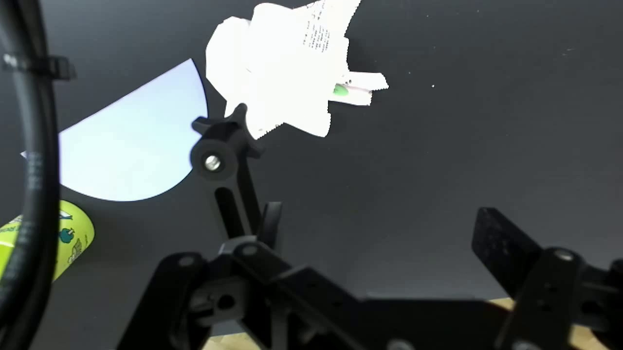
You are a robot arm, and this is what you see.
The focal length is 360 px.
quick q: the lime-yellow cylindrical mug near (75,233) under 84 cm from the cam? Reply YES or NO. YES.
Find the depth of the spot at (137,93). ~40.5 cm.
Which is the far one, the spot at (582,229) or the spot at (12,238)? The spot at (582,229).
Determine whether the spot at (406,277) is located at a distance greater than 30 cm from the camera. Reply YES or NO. YES.
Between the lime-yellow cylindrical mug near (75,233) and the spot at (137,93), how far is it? ~20.5 cm.
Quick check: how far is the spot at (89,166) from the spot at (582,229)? ~63.8 cm.
